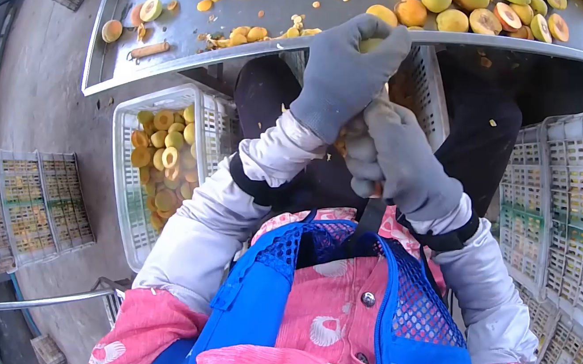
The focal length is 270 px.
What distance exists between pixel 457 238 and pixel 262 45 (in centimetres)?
39.9

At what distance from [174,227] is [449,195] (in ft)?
0.947

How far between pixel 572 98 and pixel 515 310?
1.367 m

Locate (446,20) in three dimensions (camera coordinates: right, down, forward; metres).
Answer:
(0.265, -0.281, 0.358)

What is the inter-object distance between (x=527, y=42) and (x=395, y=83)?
0.420 m

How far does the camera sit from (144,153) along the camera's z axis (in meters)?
0.797

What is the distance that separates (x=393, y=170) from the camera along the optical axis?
22.8 centimetres

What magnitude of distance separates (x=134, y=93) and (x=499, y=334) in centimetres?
134.4

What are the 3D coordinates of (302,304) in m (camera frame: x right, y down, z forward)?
(0.008, 0.116, 0.240)

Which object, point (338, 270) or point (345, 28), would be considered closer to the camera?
point (345, 28)

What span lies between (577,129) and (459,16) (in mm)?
362

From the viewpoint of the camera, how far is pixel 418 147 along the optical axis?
0.227 metres

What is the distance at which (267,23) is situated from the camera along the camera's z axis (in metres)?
0.453

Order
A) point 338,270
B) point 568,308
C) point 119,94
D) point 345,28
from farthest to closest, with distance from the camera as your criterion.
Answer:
point 119,94 → point 568,308 → point 338,270 → point 345,28

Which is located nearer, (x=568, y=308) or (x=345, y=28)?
(x=345, y=28)

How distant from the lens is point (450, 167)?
0.435 m

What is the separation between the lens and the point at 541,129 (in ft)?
1.490

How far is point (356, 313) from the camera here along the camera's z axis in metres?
0.218

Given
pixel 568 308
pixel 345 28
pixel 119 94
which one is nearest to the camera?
pixel 345 28

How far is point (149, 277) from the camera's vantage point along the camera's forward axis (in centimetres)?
21.9

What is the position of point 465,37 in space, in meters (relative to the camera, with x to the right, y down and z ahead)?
(0.286, -0.239, 0.339)

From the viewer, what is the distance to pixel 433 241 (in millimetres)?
254
